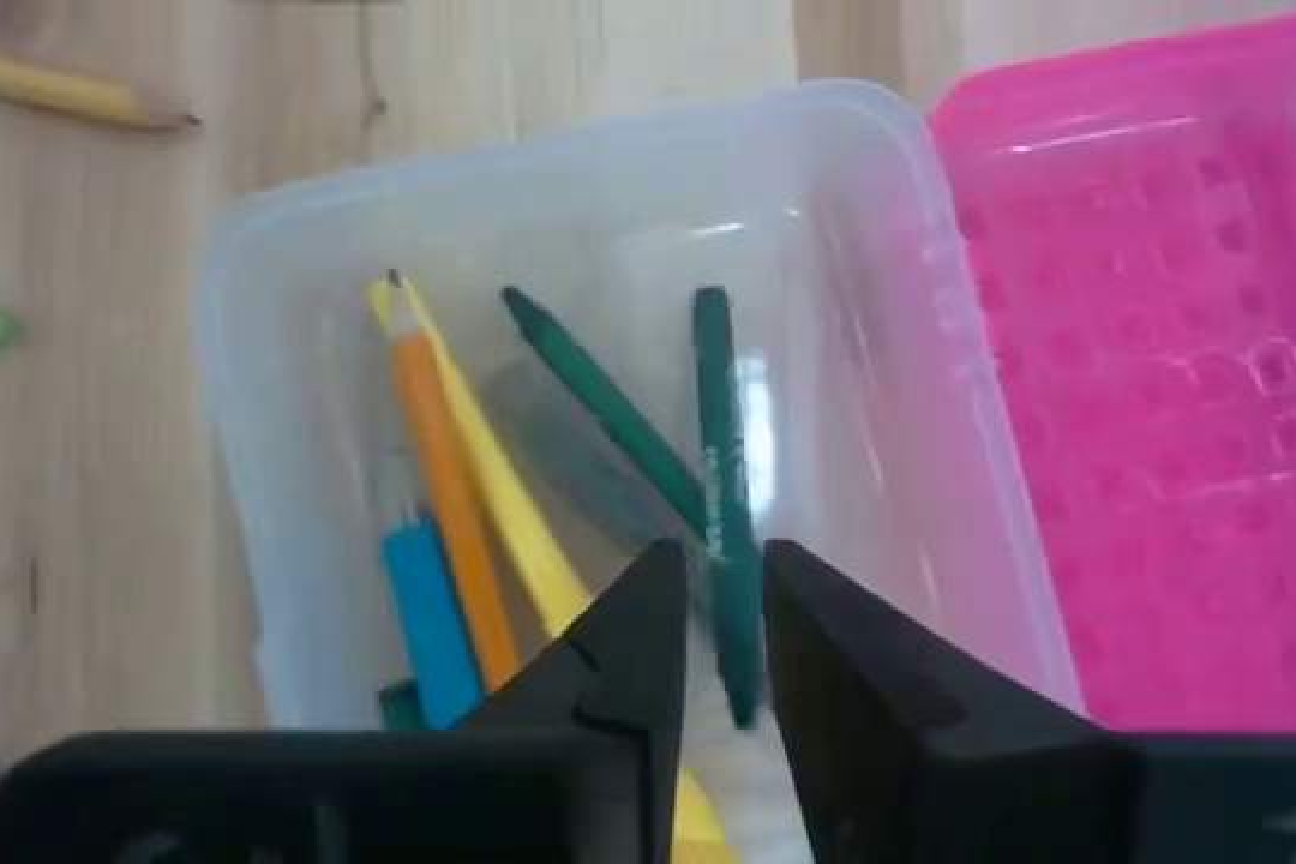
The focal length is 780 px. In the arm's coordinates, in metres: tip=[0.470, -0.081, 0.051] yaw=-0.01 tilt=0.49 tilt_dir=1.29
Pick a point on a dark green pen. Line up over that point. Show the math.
Dark green pen: pixel (560, 351)
Going straight down, the gripper lands at: (662, 554)
Gap right in the image ~ -0.022 m
Gap up in the image ~ 0.041 m
Image right, in the arm's axes = (cos(yaw), sin(yaw)) = (cos(-0.01), sin(-0.01)) = (1.000, -0.010)
Image up, in the arm's axes = (-sin(yaw), cos(yaw)) = (0.010, 1.000)
Move = gap right * image right + gap up * image up = -0.022 * (1.000, -0.010) + 0.041 * (0.010, 1.000) = (-0.022, 0.041) m
New position = tip + move = (0.470, -0.081) + (-0.022, 0.041) = (0.448, -0.040) m
Distance to move = sqrt((-0.022)**2 + 0.041**2) = 0.047 m
Lined up before moving (within 0.02 m)? 0.047 >= 0.02, so no
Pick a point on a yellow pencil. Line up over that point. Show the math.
Yellow pencil: pixel (90, 97)
Going straight down, the gripper lands at: (662, 554)
Gap right in the image ~ -0.119 m
Gap up in the image ~ 0.092 m
Image right, in the arm's axes = (cos(yaw), sin(yaw)) = (cos(-0.01), sin(-0.01)) = (1.000, -0.010)
Image up, in the arm's axes = (-sin(yaw), cos(yaw)) = (0.010, 1.000)
Move = gap right * image right + gap up * image up = -0.119 * (1.000, -0.010) + 0.092 * (0.010, 1.000) = (-0.118, 0.093) m
New position = tip + move = (0.470, -0.081) + (-0.118, 0.093) = (0.352, 0.012) m
Distance to move = sqrt((-0.118)**2 + 0.093**2) = 0.150 m
Lined up before moving (within 0.02 m)? 0.150 >= 0.02, so no
